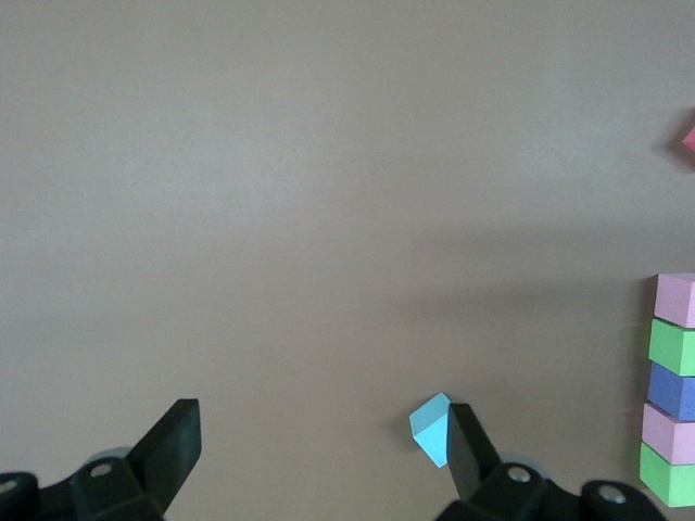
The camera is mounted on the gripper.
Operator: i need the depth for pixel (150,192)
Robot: I'd estimate 580 millimeters.
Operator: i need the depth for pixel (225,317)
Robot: I'd estimate 605 millimeters.
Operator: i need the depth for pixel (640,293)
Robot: I'd estimate 584 millimeters.
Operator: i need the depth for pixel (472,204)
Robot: I'd estimate 571 millimeters.
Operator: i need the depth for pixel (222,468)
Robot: I'd estimate 642 millimeters.
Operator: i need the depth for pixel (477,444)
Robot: I'd estimate 121 millimeters.
